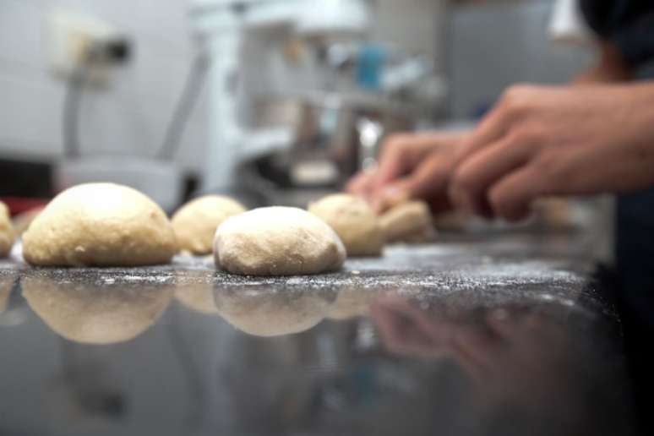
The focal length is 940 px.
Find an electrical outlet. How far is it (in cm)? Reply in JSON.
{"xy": [79, 45], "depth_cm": 140.1}
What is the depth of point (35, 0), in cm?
134.1
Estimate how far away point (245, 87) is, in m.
1.341
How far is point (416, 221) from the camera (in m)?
1.054
